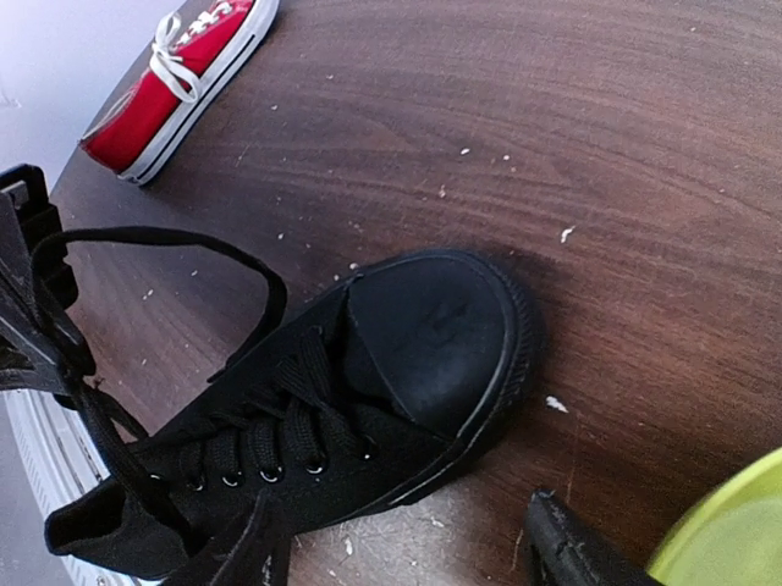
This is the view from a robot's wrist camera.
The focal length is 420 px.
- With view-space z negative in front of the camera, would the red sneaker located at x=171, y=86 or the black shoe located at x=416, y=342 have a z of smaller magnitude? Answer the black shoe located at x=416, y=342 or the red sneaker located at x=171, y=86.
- The black shoe.
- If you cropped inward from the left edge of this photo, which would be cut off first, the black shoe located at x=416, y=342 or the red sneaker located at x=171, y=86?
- The red sneaker.
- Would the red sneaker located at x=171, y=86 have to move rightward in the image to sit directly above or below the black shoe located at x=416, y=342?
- Yes.
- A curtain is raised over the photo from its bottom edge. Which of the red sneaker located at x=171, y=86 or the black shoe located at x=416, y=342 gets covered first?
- The black shoe.
